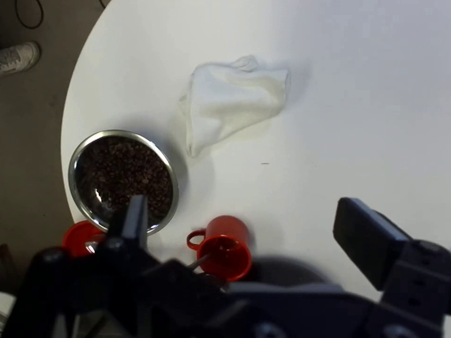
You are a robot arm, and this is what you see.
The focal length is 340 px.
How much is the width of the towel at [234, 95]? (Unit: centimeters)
15.5 cm
